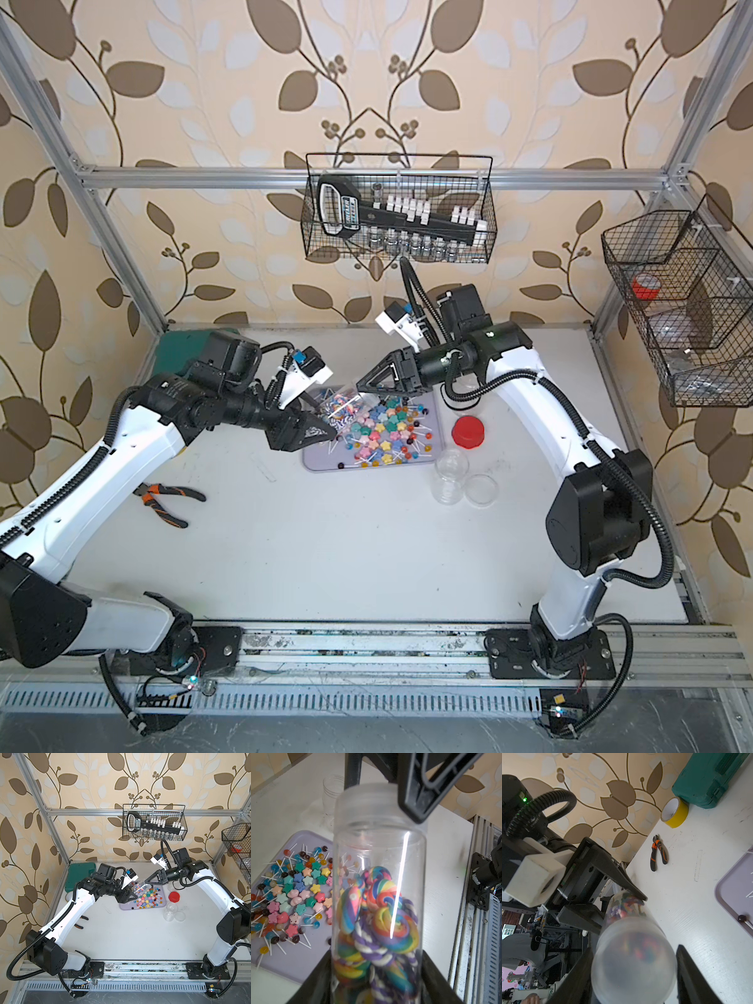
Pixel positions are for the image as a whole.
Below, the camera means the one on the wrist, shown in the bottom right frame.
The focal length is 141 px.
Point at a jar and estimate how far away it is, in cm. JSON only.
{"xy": [633, 961], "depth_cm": 8.9}
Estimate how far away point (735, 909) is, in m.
0.295
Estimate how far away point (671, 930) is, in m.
0.411
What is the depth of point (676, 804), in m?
0.500
